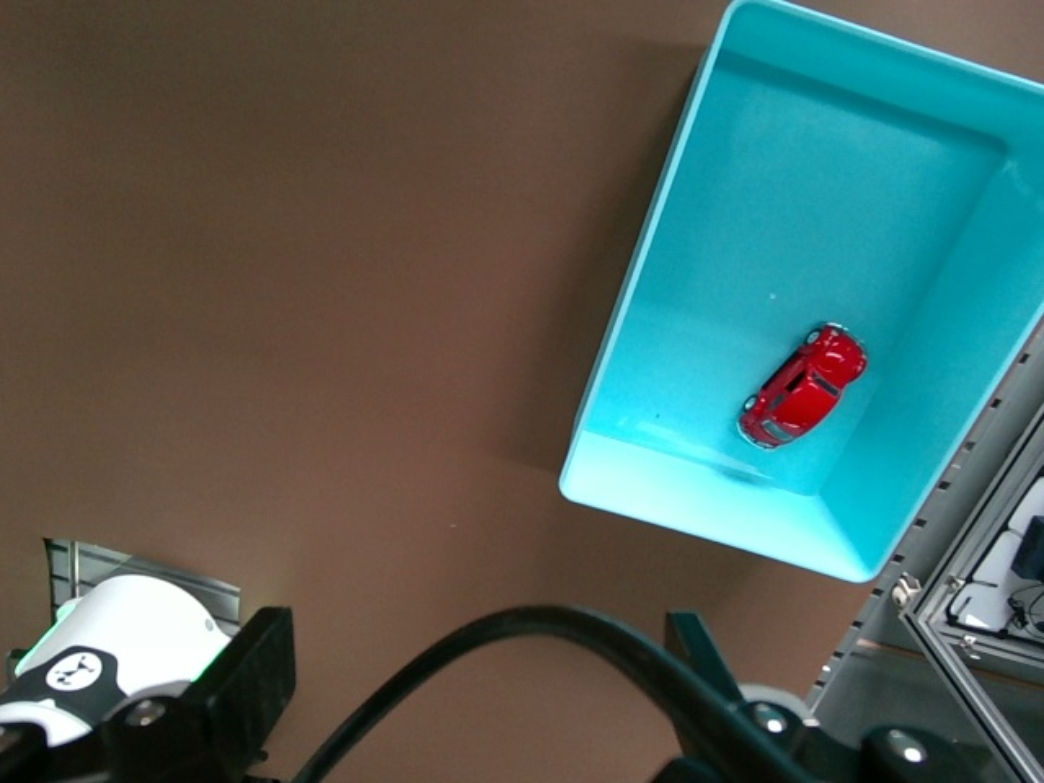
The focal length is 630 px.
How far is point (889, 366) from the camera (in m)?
0.465
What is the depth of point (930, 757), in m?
0.092
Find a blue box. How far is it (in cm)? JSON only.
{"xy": [853, 175], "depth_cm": 41.9}
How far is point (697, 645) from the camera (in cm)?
12.9
